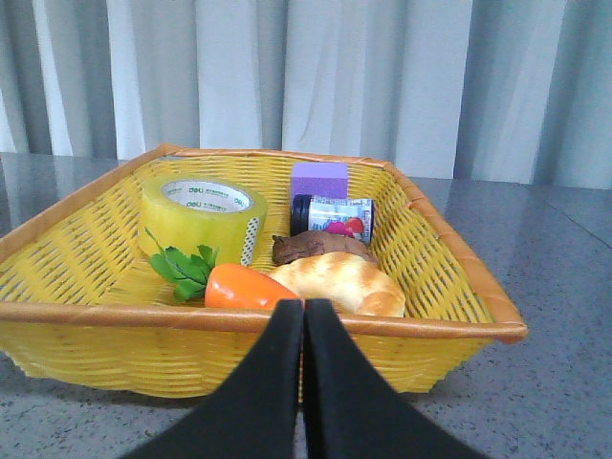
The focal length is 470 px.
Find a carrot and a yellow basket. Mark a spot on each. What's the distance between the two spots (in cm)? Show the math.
Carrot: at (249, 286), depth ≈ 30.0 cm
Yellow basket: at (95, 314), depth ≈ 19.5 cm
Gap across the image ≈ 5.1 cm
Depth gap = 30.0 − 19.5 = 10.5 cm
Total distance = √(gap across the image² + depth gap²) = √(5.1² + 10.5²) = 11.7 cm
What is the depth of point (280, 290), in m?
0.303
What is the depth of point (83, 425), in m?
0.242
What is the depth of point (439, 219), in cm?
37.0
